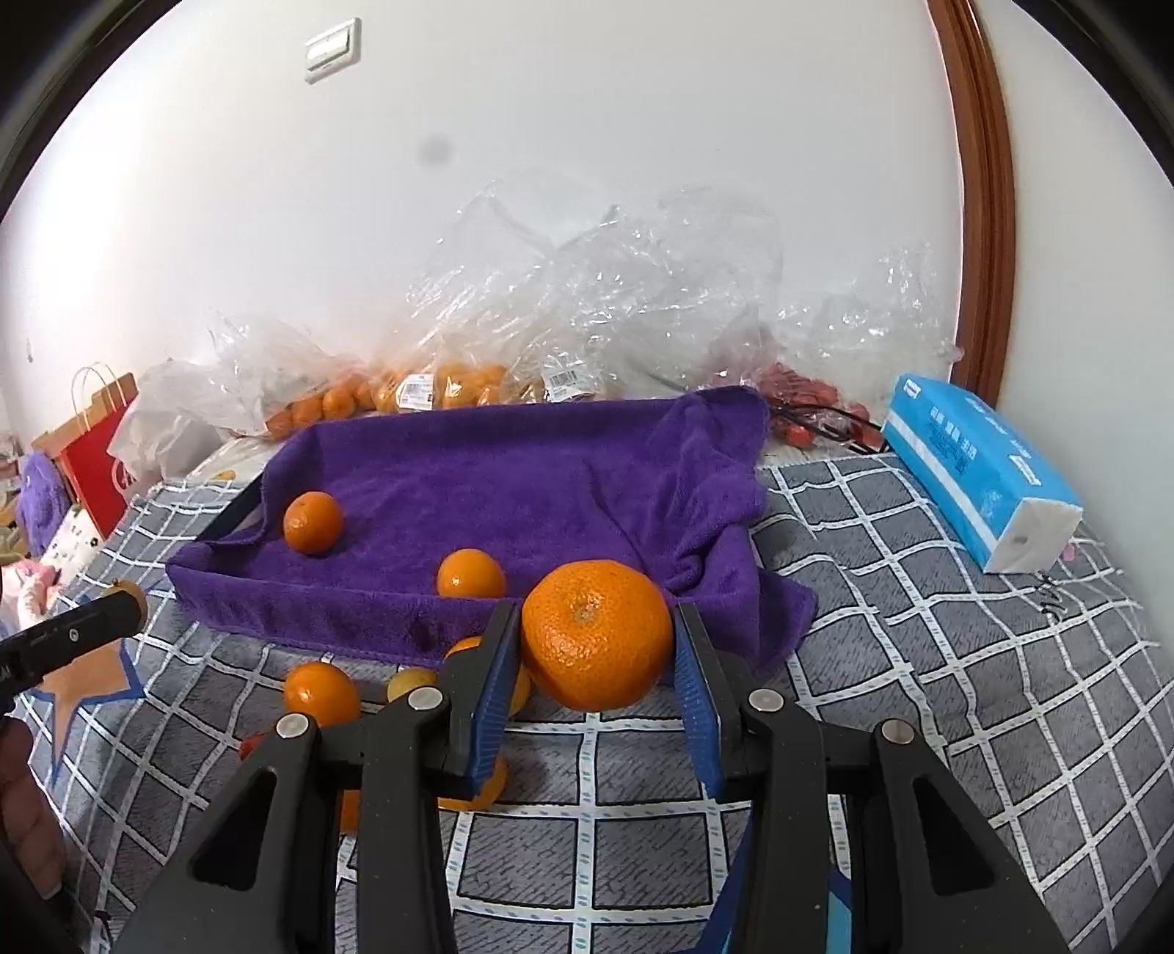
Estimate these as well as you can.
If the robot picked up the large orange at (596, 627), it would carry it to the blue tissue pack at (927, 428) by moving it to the right in the frame.
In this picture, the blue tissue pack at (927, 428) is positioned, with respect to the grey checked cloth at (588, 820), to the right.
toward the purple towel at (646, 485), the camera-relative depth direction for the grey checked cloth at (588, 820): farther
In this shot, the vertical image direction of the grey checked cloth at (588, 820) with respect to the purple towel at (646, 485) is down.
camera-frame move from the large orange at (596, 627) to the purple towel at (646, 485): 0.032 m to the right, 0.039 m up and 0.185 m forward
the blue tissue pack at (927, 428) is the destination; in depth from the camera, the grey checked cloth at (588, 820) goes farther
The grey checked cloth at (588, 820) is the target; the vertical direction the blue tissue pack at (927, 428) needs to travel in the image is down.
